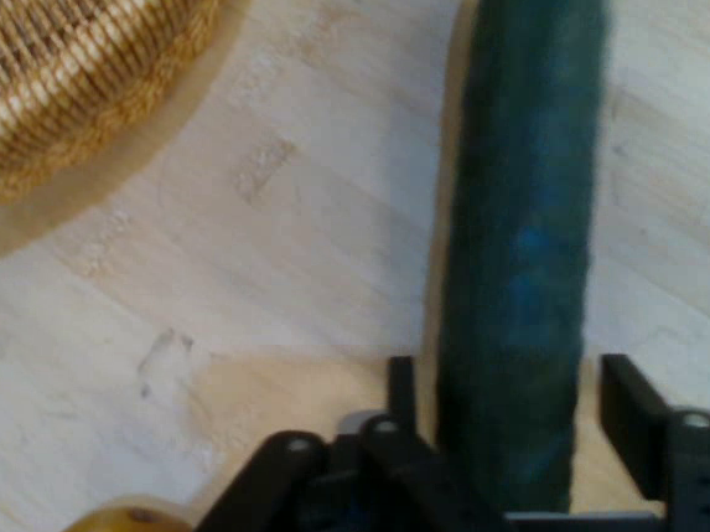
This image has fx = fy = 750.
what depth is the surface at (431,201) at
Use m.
0.235 m from the camera.
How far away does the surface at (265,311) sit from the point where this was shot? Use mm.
Roughly 232 mm.
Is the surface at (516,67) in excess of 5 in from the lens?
Yes.
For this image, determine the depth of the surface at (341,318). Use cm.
It's about 23.0 cm away.
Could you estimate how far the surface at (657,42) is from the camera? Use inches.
The surface at (657,42) sits about 9.4 in away.
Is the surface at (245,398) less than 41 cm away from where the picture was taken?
Yes.
